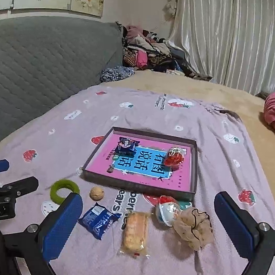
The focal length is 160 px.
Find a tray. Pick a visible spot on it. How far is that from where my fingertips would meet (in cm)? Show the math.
Where the fingertips would meet: pixel (150, 191), depth ≈ 12.9 cm
Tray: pixel (193, 171), depth ≈ 45.2 cm
Forward = object depth - fingertip depth = 45.2 - 12.9 = 32.3 cm
Right of the fingertips ≈ 12.6 cm
Down from the fingertips ≈ 3.4 cm
Distance = √(forward² + right² + down²) = √(32.3² + 12.6² + 3.4²) = 34.8 cm
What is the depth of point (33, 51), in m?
0.56
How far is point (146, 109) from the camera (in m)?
0.76
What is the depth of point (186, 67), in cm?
221.4
